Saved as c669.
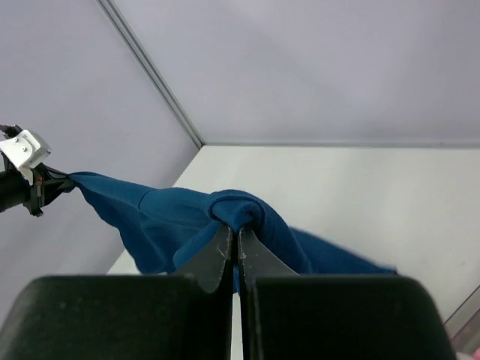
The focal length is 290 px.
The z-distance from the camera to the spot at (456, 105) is 60 centimeters.
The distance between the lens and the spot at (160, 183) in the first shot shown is 105 centimeters.
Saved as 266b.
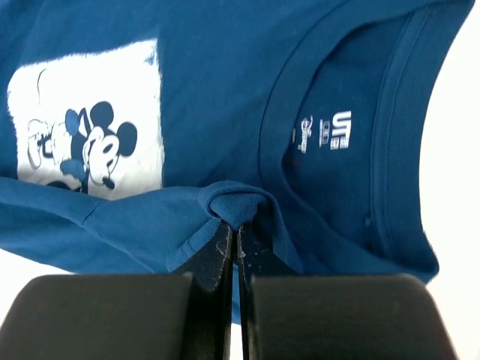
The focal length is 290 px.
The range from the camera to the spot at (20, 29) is 27 centimeters.
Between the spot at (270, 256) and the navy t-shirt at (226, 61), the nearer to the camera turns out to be the spot at (270, 256).
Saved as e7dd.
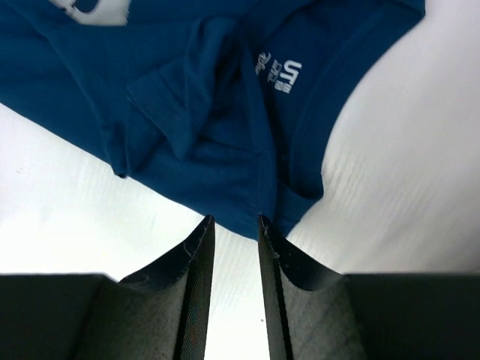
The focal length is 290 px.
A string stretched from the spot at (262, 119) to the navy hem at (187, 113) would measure 5 centimeters.
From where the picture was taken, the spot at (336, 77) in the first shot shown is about 68 centimeters away.
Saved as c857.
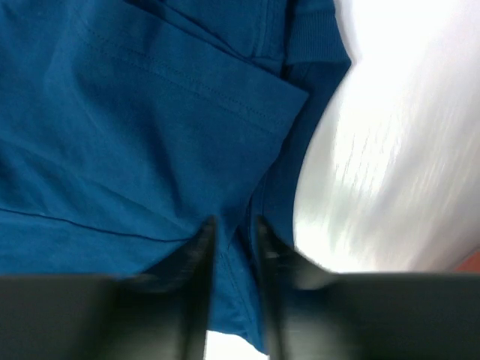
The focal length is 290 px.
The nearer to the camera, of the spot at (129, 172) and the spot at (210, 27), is the spot at (210, 27).
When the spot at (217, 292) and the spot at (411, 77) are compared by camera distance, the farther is the spot at (217, 292).
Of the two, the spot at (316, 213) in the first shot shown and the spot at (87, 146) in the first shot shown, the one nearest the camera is the spot at (316, 213) in the first shot shown.
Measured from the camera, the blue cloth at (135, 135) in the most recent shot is 15 centimeters away.
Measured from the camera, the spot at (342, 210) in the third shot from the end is 18 centimeters away.
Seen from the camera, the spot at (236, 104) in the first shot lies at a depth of 91 centimeters.
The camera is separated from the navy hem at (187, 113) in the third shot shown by 20 centimeters.
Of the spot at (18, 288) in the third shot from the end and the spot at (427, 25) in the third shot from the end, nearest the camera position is the spot at (427, 25) in the third shot from the end.
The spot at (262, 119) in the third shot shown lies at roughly 21 centimeters from the camera.
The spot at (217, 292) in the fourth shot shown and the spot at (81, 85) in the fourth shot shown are 14 centimeters apart.
